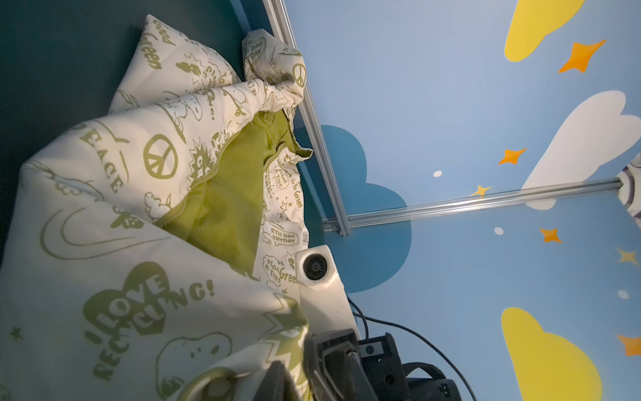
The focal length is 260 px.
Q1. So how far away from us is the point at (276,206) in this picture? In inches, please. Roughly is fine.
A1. roughly 20 in

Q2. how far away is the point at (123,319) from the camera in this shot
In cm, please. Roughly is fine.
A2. roughly 11 cm

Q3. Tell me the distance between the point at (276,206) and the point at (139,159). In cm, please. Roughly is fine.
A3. roughly 35 cm

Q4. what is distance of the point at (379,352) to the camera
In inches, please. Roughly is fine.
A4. roughly 7 in

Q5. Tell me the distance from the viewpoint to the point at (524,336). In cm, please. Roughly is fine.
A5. roughly 66 cm

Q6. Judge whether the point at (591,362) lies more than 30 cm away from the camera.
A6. yes

